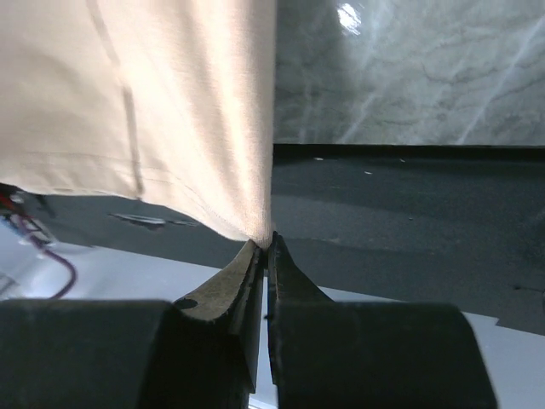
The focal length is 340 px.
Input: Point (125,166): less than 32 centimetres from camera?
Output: Yep
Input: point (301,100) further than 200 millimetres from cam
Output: Nope
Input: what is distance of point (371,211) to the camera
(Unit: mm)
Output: 188 millimetres
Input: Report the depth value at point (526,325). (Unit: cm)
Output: 20.1 centimetres
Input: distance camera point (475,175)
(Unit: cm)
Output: 15.3 centimetres
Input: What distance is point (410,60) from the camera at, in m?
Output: 0.132 metres
